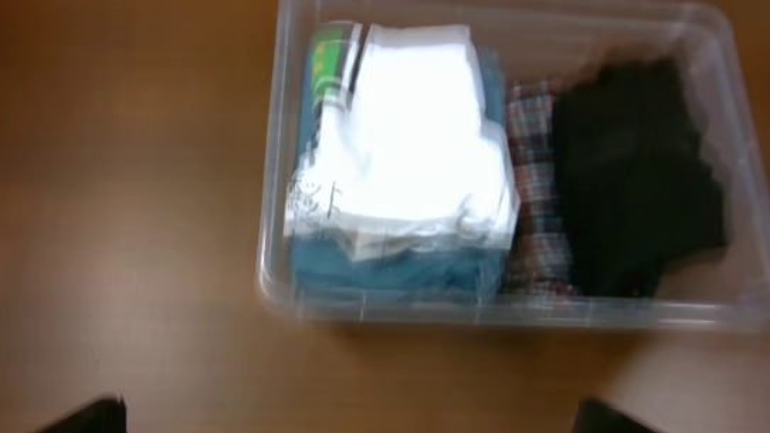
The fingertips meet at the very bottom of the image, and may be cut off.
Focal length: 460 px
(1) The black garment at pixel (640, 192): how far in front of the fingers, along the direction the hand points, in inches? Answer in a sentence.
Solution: The gripper's remaining advance to be level with the black garment at pixel (640, 192) is 10.1 in.
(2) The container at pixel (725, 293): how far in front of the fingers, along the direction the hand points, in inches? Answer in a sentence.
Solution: The gripper's remaining advance to be level with the container at pixel (725, 293) is 9.7 in.
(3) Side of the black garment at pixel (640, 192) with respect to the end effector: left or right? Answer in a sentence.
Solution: In the photo, the black garment at pixel (640, 192) is found to the right of the gripper.
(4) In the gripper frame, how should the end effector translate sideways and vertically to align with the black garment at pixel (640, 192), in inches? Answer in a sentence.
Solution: To line the gripper up with the black garment at pixel (640, 192) in its own frame, it should move 8.4 in to the right and 1.4 in down.
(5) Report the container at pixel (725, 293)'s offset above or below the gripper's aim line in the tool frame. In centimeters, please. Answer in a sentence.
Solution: The up/down move of the end effector in its own frame that lines it up with the container at pixel (725, 293) is 11.6 cm down.
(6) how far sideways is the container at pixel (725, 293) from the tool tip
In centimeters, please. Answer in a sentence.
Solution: The side offset from the fingertips to the container at pixel (725, 293) works out to 29.9 cm to the right.
